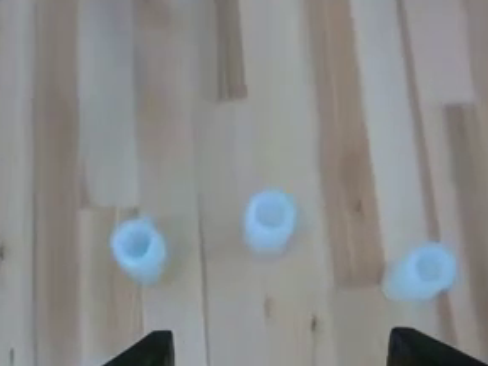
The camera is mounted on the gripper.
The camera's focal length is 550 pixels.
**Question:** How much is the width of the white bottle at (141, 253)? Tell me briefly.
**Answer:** The width across the white bottle at (141, 253) works out to 1.2 inches.

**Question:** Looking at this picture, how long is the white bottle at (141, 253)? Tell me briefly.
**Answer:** The real-world length of the white bottle at (141, 253) comes to approximately 1.8 inches.

